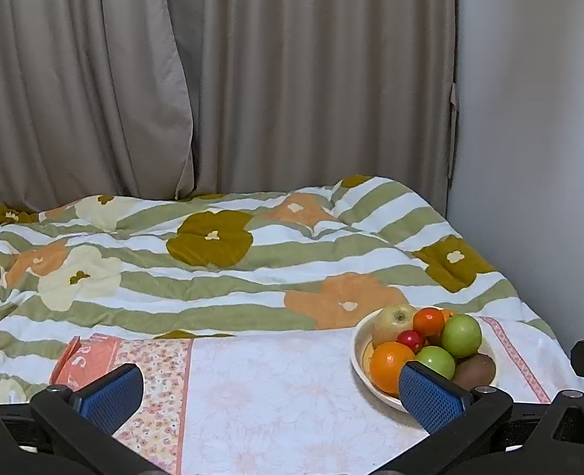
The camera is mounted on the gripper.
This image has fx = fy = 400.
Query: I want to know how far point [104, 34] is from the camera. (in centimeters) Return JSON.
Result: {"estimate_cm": 117.3}
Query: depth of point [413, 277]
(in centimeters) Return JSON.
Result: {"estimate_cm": 97.5}
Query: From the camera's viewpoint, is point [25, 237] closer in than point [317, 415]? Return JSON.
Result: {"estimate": false}
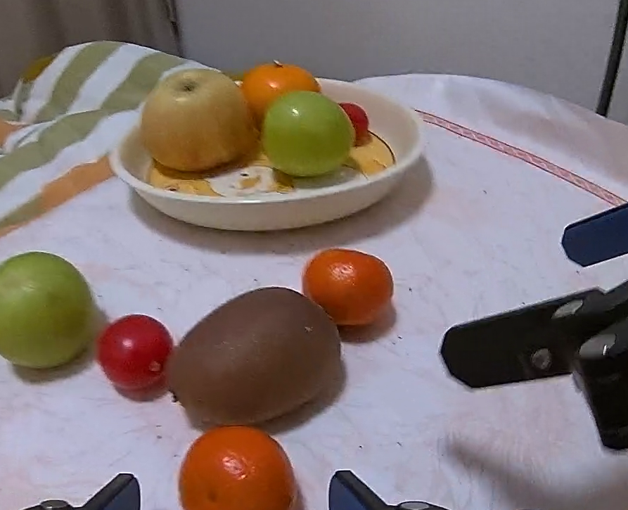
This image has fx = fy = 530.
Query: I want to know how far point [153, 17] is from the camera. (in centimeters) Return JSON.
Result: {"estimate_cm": 135.5}
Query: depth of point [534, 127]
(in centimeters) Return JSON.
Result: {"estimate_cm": 39.2}
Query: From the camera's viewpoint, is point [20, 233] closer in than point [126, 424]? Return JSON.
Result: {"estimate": false}
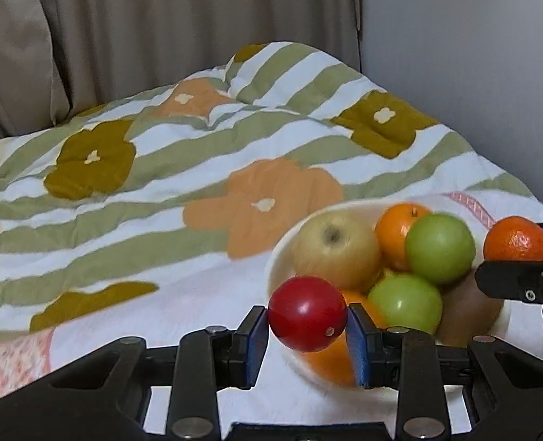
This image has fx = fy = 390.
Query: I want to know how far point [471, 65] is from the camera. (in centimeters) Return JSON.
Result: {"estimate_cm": 89.4}
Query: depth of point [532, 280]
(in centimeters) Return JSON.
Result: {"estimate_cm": 13.0}
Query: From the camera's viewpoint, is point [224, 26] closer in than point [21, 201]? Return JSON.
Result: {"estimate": false}
